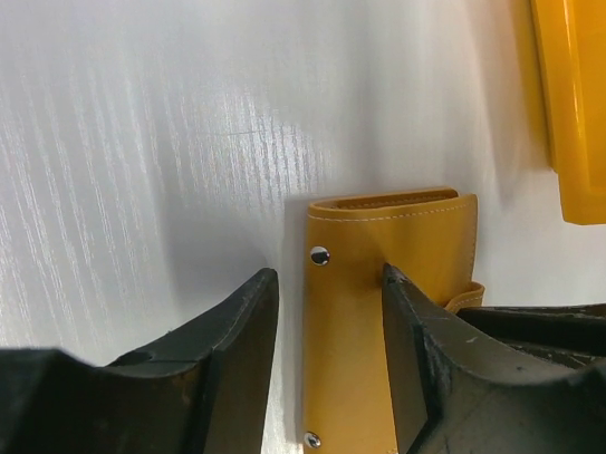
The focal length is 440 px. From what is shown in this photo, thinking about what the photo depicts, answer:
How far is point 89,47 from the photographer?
0.380ft

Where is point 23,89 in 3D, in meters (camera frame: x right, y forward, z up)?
(-0.070, 0.112, 0.035)

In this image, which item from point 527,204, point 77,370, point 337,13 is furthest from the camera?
point 527,204

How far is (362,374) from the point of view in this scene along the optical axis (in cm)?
16.0

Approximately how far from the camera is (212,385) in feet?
0.233

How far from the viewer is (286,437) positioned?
0.565 ft

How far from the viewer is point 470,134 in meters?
0.177

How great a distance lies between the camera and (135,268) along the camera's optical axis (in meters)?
0.134

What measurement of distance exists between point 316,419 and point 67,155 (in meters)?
0.121

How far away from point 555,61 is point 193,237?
0.143m

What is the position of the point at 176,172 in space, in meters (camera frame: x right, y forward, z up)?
(-0.038, 0.132, 0.016)

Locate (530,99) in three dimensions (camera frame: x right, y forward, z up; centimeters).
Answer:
(10.2, 18.7, 5.7)

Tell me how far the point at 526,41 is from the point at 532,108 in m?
0.029

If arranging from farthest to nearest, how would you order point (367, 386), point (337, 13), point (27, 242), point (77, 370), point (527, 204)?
1. point (527, 204)
2. point (367, 386)
3. point (337, 13)
4. point (27, 242)
5. point (77, 370)

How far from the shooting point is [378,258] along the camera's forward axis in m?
0.149

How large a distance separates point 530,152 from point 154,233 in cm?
16.6

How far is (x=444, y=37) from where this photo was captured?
16.1 centimetres

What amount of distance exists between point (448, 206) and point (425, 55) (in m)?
0.057

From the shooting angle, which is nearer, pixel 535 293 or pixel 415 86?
pixel 415 86

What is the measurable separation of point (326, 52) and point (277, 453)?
0.151m

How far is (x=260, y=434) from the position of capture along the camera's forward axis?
0.117 metres

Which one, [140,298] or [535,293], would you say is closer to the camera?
[140,298]

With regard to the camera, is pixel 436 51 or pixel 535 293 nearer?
pixel 436 51
